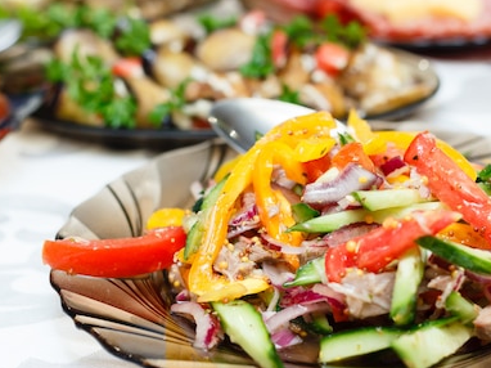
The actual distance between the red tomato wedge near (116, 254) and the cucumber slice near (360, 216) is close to 9.8 cm.
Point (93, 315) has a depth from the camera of 46.3 cm.
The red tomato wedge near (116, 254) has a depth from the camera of 49.7 cm.
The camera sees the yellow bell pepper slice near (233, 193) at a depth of 49.7 cm.
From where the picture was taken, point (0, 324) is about 51.3 cm away.
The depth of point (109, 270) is 49.7 cm.
